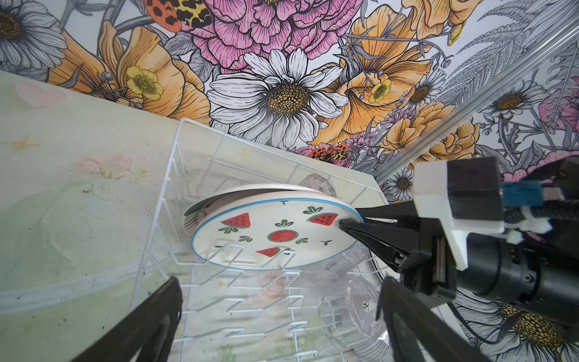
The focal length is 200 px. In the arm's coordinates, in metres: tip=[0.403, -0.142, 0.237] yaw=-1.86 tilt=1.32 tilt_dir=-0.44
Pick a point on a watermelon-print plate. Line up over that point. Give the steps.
Watermelon-print plate: at (282, 225)
Going straight down, the gripper lands at: (175, 358)
Gap right in the picture: about 0.049 m
Gap up in the picture: about 0.094 m
Picture right, in the arm's axes = (cos(yaw), sin(yaw)) = (cos(-1.86), sin(-1.86)) = (-0.285, -0.958)
Picture up, in the arm's axes = (-sin(yaw), cos(yaw)) = (0.958, -0.285)
Move = gap right * picture right + gap up * picture up = 0.049 * (-0.285, -0.958) + 0.094 * (0.958, -0.285) = (0.076, -0.074) m
New position = tip + move = (0.403, -0.142) + (0.076, -0.074) = (0.479, -0.216) m
Distance to move = sqrt(0.076^2 + (-0.074)^2) = 0.106 m
Lined up to begin with (within 0.02 m)? 0.106 >= 0.02, so no
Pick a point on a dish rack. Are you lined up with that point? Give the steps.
Dish rack: at (250, 312)
Going straight down, the gripper lands at: (175, 358)
Gap right in the picture: about 0.084 m
Gap up in the picture: about 0.052 m
Picture right, in the arm's axes = (cos(yaw), sin(yaw)) = (cos(-1.86), sin(-1.86)) = (-0.285, -0.958)
Picture up, in the arm's axes = (-sin(yaw), cos(yaw)) = (0.958, -0.285)
Move = gap right * picture right + gap up * picture up = 0.084 * (-0.285, -0.958) + 0.052 * (0.958, -0.285) = (0.026, -0.095) m
New position = tip + move = (0.403, -0.142) + (0.026, -0.095) = (0.429, -0.237) m
Distance to move = sqrt(0.026^2 + (-0.095)^2) = 0.098 m
Lined up (within 0.02 m)? 0.098 >= 0.02, so no
